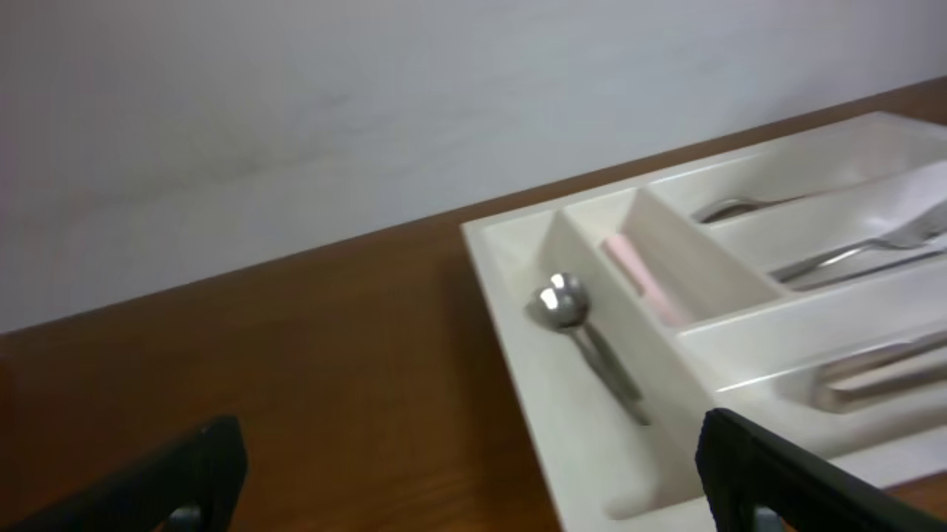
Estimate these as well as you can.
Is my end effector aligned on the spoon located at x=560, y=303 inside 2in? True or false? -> false
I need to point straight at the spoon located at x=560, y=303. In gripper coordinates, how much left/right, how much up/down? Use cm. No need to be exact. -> right 7cm, then down 12cm
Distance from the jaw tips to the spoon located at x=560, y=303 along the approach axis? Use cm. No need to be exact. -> about 26cm
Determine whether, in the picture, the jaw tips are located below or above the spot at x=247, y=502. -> above
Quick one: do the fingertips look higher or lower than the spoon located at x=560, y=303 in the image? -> lower
